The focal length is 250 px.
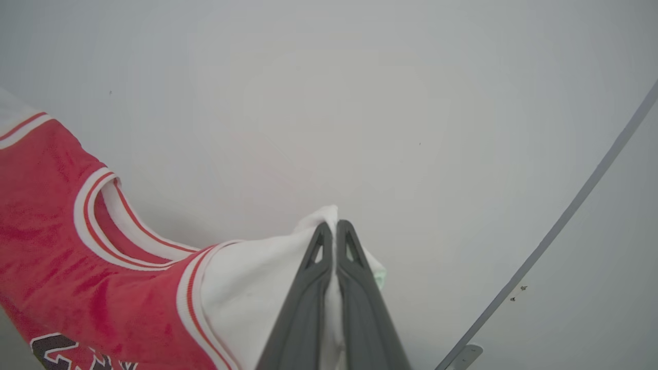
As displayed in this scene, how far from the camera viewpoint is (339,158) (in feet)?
1.364

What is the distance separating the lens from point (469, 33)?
32.4cm

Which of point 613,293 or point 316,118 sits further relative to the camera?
point 613,293

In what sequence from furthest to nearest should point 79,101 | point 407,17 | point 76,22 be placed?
point 79,101
point 76,22
point 407,17

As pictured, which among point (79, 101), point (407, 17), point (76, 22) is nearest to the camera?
point (407, 17)

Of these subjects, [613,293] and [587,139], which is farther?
[613,293]

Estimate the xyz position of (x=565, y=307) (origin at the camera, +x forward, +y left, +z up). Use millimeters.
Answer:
(509, -488, -253)

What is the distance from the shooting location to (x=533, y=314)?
0.510 metres

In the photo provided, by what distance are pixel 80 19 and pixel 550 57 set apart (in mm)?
688

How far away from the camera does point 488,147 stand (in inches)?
14.51

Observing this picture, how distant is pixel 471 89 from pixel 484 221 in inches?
8.48

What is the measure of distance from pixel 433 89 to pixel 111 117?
1.793 feet

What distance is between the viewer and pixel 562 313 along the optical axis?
0.517 metres

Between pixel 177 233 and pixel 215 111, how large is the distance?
1.017ft

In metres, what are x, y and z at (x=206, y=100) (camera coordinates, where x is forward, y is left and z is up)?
(0.409, 0.195, 0.134)

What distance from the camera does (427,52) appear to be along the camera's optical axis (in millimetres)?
335

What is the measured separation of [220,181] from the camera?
1.564 feet

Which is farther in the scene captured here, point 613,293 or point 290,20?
point 613,293

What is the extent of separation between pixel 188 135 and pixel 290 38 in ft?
0.793

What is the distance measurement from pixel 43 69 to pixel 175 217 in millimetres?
353

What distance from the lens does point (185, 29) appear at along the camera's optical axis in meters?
0.366

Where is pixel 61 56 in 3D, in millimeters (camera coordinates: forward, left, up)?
(417, 459, 220)

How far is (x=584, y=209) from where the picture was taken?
0.399m
